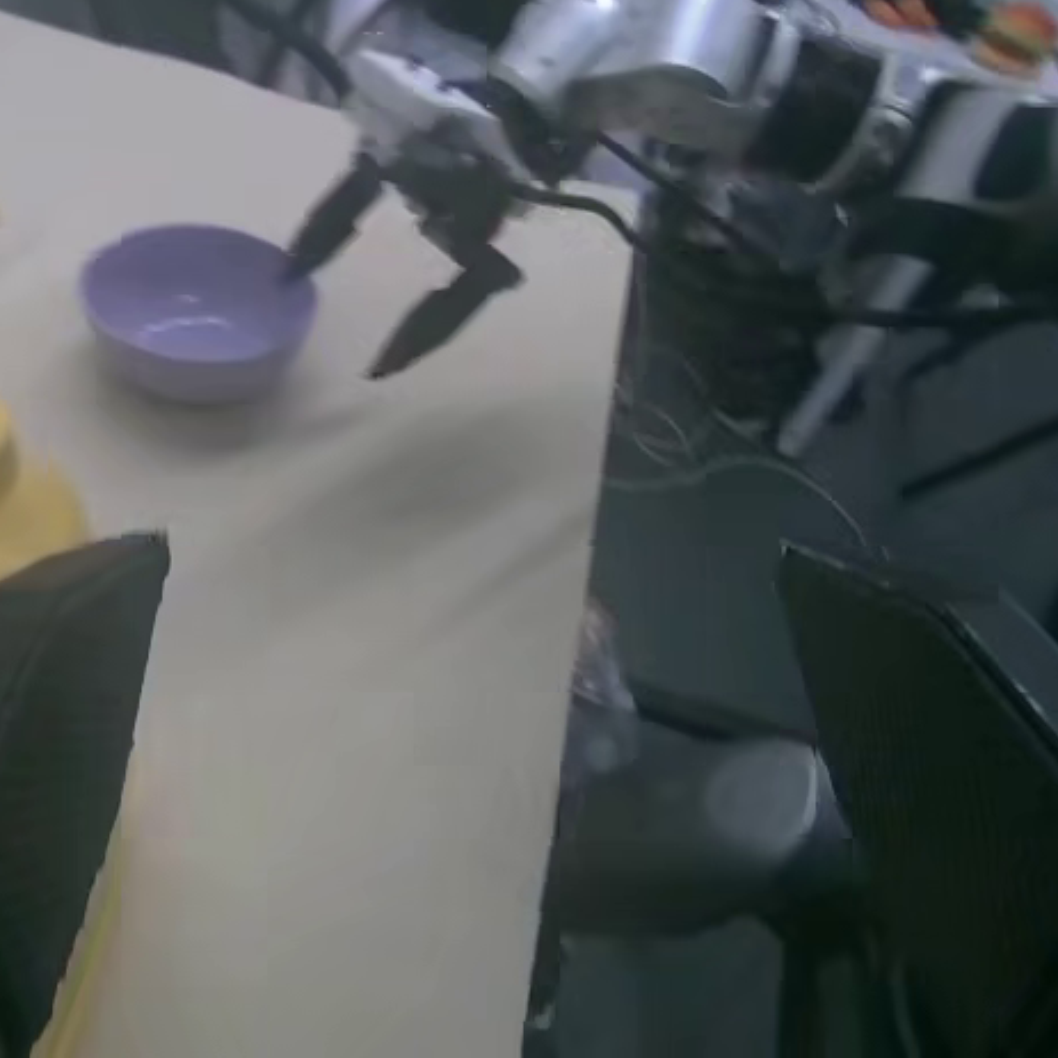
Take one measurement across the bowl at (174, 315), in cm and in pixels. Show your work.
True size ≈ 11.1 cm
Edge pixels: (87, 315), (311, 315)
Apparent size = 311 - 87 = 224 px
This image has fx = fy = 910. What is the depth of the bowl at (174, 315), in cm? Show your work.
Distance from the camera = focal length * true size / apparent size = 910 * 11.1 / 224 = 45.1 cm
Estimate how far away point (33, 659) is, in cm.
6.7
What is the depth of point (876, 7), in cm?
133.0
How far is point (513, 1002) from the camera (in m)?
0.294
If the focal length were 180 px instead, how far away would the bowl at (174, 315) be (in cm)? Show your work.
Distance from the camera = focal length * true size / apparent size = 180 * 11.1 / 224 = 8.9 cm
